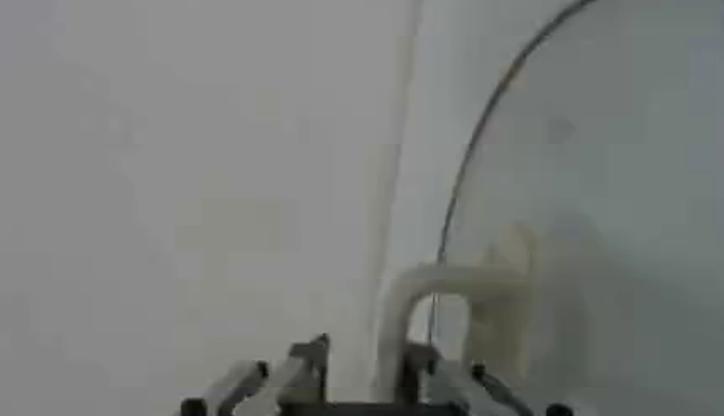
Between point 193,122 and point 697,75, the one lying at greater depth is point 193,122.
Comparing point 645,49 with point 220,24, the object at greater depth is point 220,24.
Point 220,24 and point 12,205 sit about 9.1 inches from each other.
